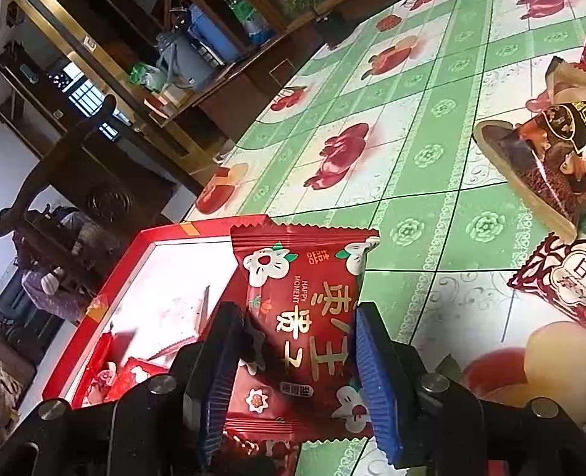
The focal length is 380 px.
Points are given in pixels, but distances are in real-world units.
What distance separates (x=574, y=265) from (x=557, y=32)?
0.239 metres

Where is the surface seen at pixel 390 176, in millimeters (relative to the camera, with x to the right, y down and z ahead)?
(72, -44, 271)

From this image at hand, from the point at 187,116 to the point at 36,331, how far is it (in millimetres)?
3265

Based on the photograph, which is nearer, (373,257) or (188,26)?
(373,257)

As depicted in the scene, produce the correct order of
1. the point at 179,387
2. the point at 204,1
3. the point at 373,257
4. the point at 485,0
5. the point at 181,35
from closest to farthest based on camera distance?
1. the point at 179,387
2. the point at 373,257
3. the point at 485,0
4. the point at 204,1
5. the point at 181,35

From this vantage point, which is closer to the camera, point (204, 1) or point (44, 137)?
point (204, 1)

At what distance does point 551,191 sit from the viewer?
0.132 meters

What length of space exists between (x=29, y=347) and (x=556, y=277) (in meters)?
4.634

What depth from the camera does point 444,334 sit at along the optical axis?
0.163 metres

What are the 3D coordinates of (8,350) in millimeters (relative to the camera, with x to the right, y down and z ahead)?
(-3147, 1308, 3216)

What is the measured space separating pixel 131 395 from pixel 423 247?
0.574 feet

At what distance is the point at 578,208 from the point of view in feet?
0.420

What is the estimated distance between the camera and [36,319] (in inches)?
139.28

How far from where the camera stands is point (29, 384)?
10.608 feet

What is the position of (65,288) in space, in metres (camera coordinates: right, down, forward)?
(-1.959, 0.464, 2.839)

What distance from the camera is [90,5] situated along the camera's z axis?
174.7 cm

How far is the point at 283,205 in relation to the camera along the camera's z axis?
35.2 centimetres

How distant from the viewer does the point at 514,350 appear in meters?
0.134

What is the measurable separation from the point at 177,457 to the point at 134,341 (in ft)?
1.041

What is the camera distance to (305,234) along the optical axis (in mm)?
132

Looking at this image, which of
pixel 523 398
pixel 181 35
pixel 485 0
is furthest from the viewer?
pixel 181 35

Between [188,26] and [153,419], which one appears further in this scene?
[188,26]

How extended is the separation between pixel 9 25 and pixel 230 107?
2691mm
